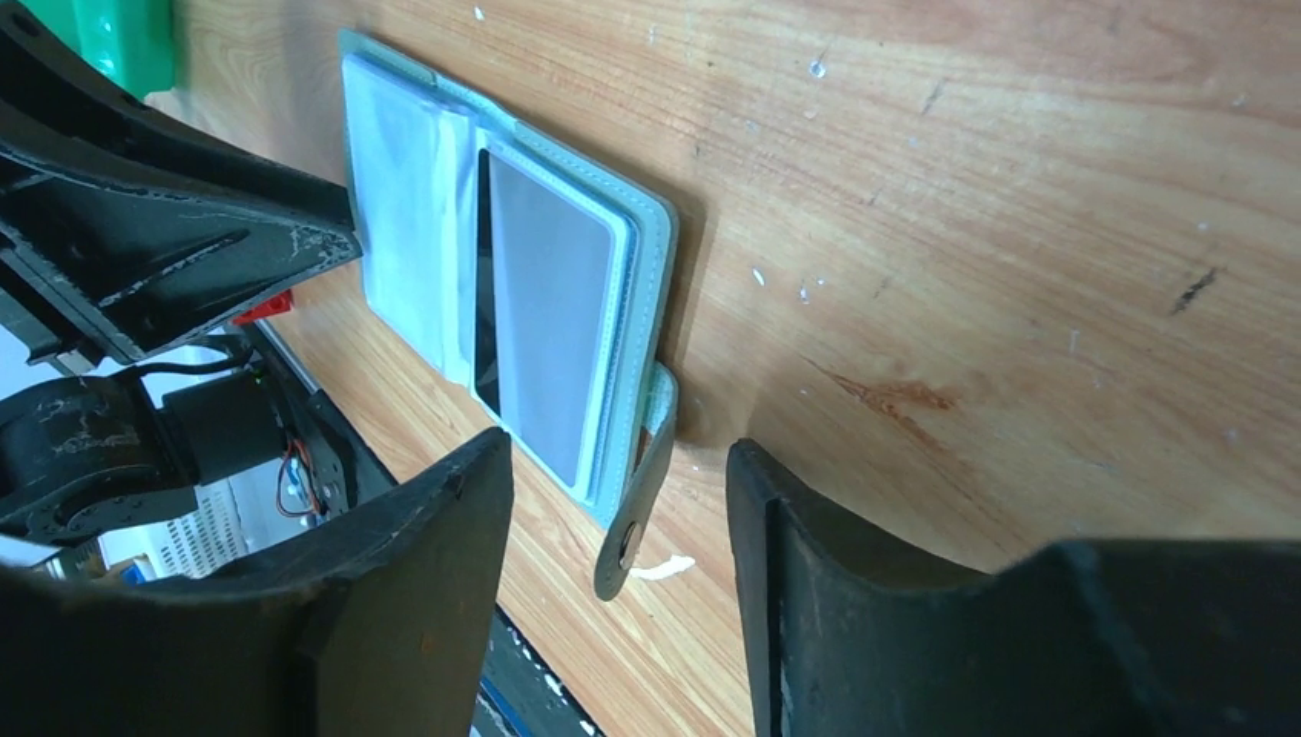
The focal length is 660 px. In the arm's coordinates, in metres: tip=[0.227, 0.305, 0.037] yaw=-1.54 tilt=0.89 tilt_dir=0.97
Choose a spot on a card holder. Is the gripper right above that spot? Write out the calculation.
Card holder: at (517, 241)
Where the gripper would land: (671, 418)
Offset right in the picture ≈ -0.049 m
Offset up in the picture ≈ 0.038 m
Picture right, in the arm's axes = (cos(yaw), sin(yaw)) = (cos(-1.54), sin(-1.54)) = (0.031, -1.000)
Picture up, in the arm's axes = (-sin(yaw), cos(yaw)) = (1.000, 0.031)
Move = offset right × picture right + offset up × picture up = -0.049 × (0.031, -1.000) + 0.038 × (1.000, 0.031) = (0.036, 0.050) m
New position = tip + move = (0.227, 0.305) + (0.036, 0.050) = (0.263, 0.355) m
Length of the move = √(0.036² + 0.050²) = 0.062 m
Lined up (within 0.02 m)? 0.062 ≥ 0.02, so no
